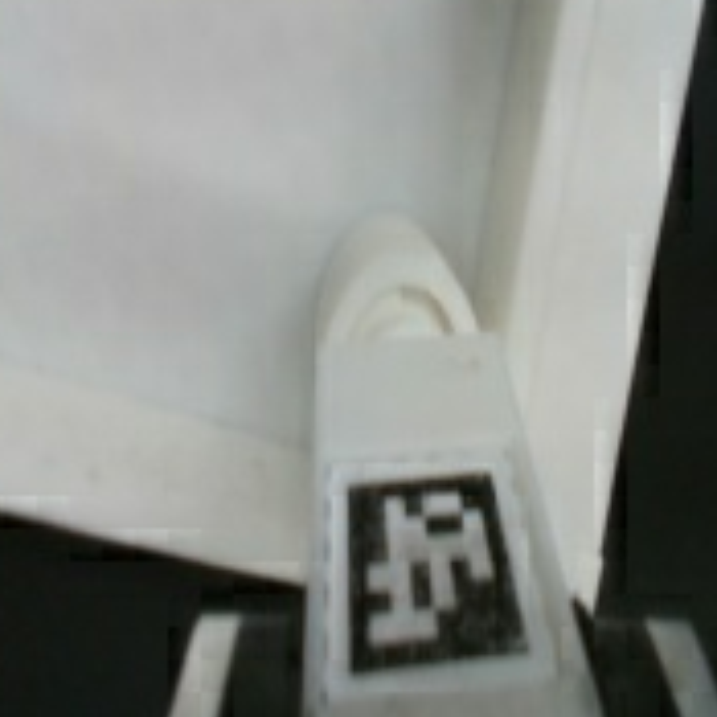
closest between pixel column 129, row 649 and pixel column 88, row 501: Pixel column 88, row 501
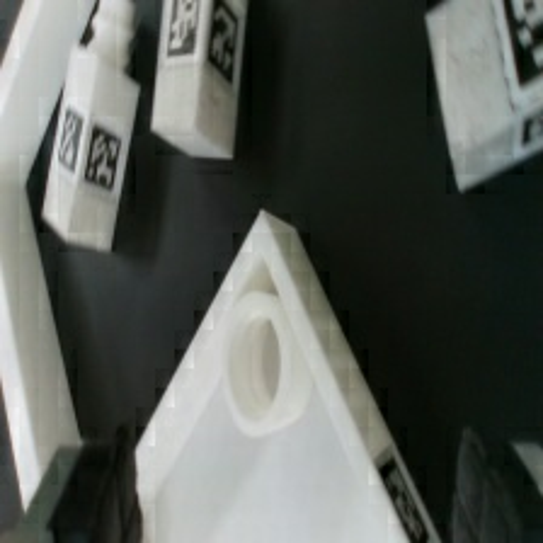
closest between pixel column 35, row 236 and pixel column 328, row 76: Pixel column 328, row 76
